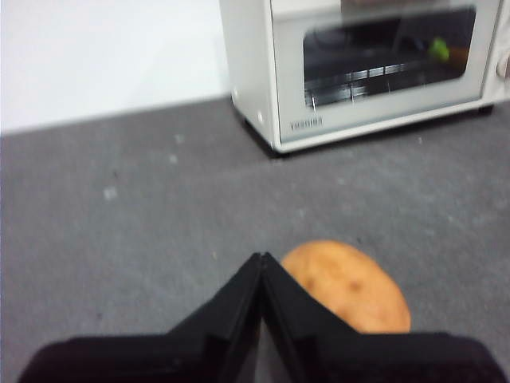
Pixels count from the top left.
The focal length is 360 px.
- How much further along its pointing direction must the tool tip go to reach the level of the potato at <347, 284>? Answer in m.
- 0.071 meters.
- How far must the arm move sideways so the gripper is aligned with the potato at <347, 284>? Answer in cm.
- 4.8 centimeters right.
